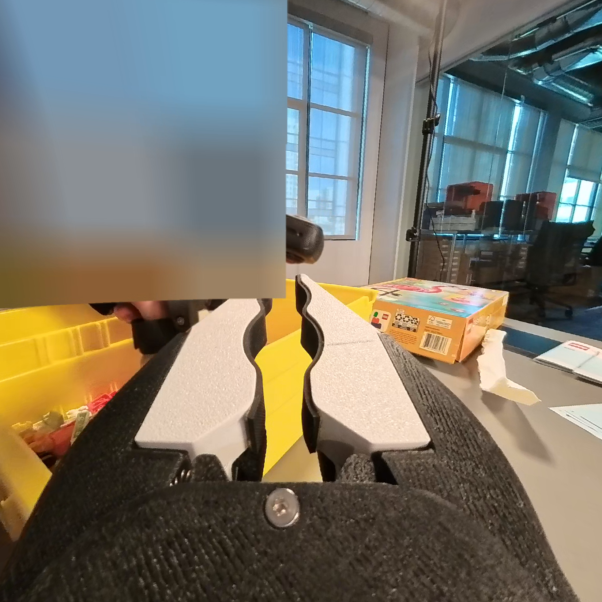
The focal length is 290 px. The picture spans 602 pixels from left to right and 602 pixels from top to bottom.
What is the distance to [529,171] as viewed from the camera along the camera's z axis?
5161mm

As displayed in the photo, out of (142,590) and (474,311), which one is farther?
(474,311)

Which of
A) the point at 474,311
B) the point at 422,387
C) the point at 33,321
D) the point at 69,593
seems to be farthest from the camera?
the point at 474,311

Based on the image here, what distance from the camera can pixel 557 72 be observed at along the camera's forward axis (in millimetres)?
3622

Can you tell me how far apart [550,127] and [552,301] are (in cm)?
341.8

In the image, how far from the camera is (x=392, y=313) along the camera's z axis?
0.421 meters

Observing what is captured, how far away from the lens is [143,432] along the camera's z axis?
6.4 centimetres

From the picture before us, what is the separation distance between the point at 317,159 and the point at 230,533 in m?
3.659

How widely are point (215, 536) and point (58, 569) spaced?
2.3 cm

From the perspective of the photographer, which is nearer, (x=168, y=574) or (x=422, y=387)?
(x=168, y=574)

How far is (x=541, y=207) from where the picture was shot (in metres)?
4.617

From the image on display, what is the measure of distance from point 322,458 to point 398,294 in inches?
12.75

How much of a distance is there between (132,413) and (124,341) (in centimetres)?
25.0

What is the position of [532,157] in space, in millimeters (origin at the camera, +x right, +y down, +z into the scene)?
(3814, -2363, 5127)

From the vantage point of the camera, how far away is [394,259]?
350.6 cm

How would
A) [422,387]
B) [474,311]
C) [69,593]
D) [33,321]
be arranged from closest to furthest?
[69,593] < [422,387] < [33,321] < [474,311]

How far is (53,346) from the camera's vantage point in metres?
0.228

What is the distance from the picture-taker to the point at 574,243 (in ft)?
10.194

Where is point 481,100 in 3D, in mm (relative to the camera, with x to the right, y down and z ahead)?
(2544, -2833, 4355)

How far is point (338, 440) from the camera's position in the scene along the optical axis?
0.226 feet

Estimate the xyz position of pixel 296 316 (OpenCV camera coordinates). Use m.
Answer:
(-0.007, 0.021, 0.374)

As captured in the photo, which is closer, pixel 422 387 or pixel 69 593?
pixel 69 593

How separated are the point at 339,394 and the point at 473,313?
376 mm
